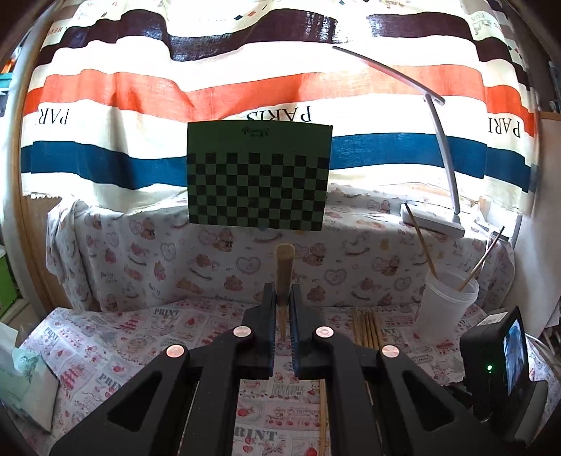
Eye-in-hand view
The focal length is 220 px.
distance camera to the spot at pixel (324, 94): 341 millimetres.
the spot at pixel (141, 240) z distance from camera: 303 millimetres.
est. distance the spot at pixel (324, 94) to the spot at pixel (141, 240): 418 millimetres.
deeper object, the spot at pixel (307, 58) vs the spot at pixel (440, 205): The spot at pixel (440, 205).
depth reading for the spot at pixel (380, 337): 270 millimetres.
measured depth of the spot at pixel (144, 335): 256 millimetres.
